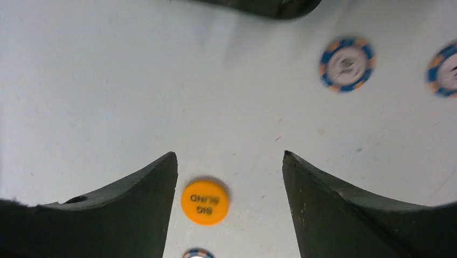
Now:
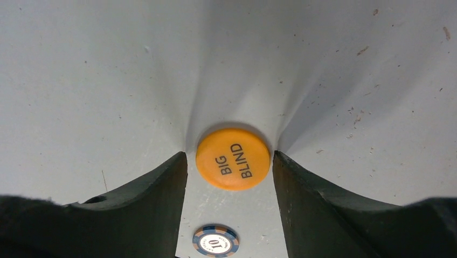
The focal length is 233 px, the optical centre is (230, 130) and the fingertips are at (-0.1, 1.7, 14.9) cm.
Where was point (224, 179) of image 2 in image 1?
[201, 216]
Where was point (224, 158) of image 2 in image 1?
[199, 201]
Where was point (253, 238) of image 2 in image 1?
out of view
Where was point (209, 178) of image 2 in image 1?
[192, 213]
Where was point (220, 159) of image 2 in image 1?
[197, 202]
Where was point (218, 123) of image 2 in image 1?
[195, 177]
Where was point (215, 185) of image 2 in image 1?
[195, 221]
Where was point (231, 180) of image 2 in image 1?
[205, 217]
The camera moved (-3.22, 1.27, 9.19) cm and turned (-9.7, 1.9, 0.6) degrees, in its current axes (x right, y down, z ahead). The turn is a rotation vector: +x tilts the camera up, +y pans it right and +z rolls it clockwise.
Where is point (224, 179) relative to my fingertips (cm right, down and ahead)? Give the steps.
In image 1: (201, 216)
Lens distortion: small
With the camera's turn undone = (201, 216) rotated by (9.7, -1.9, -0.6) degrees = (195, 174)
Shift in x = 195 - 224 = -29 px
Pixels from centre = 195 - 230 = -35 px
Depth = (focal length * move right - pixels from centre * move ahead) / shift = (233 * (-3.22) - (-35) * 9.19) / (-29) = (-750.26 - (-321.65)) / (-29) = -428.61 / (-29) = 14.8 cm
Right of the camera = (x - centre x) * depth / focal length = (224 - 230) * 14.8 / 233 = -0.4 cm
Down from the camera = (y - centre y) * depth / focal length = (179 - 130) * 14.8 / 233 = 3.1 cm
From the fingertips = (right, down, depth) - fingertips = (-0.4, 3.1, 14.8) - (-0.1, 1.7, 14.9) = (-0.3, 1.4, -0.1) cm
Between the fingers? yes
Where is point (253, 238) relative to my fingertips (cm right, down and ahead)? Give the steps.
In image 1: out of view, so can't triangulate
Depth by eye: about 19.4 cm
Right of the camera: about 1.9 cm
Down from the camera: about 9.2 cm
From the fingertips = (right, down, depth) - fingertips = (1.9, 9.2, 19.4) - (-0.1, 1.7, 14.9) = (2.0, 7.5, 4.5) cm
Between the fingers? no
